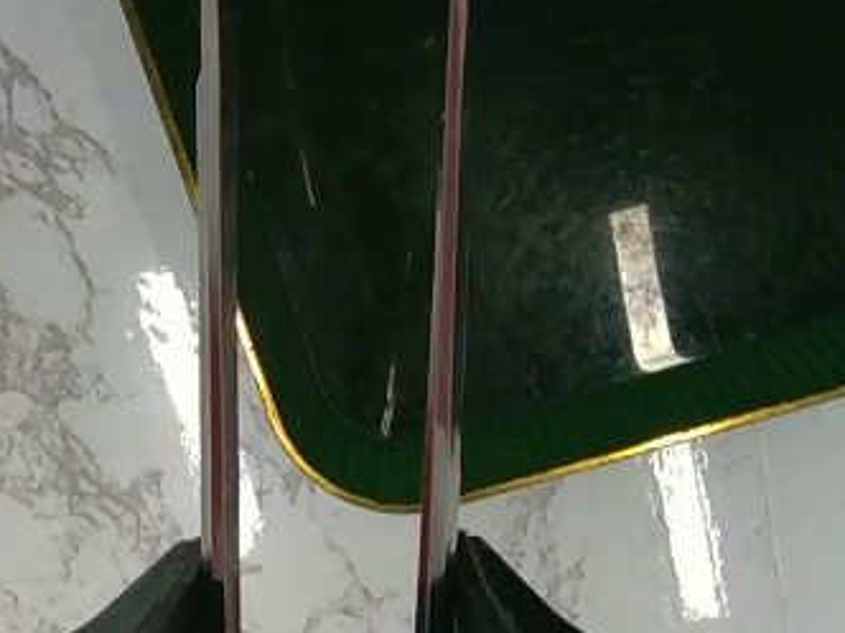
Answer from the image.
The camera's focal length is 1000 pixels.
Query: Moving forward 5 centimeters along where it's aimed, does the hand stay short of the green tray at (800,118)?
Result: Yes
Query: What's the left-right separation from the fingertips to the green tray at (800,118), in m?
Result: Right: 0.102 meters
